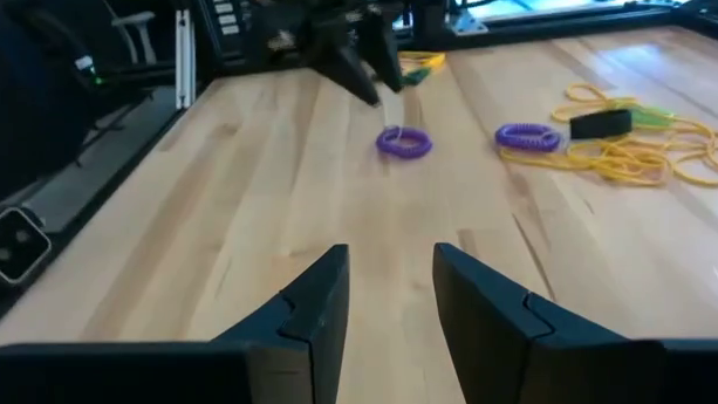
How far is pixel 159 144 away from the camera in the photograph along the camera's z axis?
452 mm

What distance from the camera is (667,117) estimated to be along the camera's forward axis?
346 millimetres

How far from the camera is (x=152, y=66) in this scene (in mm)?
653

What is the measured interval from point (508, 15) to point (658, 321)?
0.55 m

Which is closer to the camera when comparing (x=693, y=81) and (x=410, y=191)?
(x=410, y=191)

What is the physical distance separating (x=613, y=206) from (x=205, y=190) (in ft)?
1.12

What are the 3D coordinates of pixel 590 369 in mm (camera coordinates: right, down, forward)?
(29, 21, 47)

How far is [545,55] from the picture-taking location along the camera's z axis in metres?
0.53

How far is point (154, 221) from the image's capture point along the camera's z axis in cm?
33.1

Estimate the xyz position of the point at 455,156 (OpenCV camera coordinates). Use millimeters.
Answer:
(89, -42, 353)

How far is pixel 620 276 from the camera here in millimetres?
227

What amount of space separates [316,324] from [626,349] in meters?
0.04

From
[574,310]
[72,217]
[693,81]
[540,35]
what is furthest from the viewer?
[540,35]

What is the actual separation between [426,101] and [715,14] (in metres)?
0.44

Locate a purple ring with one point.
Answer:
(404,142)

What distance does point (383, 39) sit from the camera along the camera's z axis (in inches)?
13.44

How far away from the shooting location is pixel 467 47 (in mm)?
586

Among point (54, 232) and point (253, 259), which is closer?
point (253, 259)
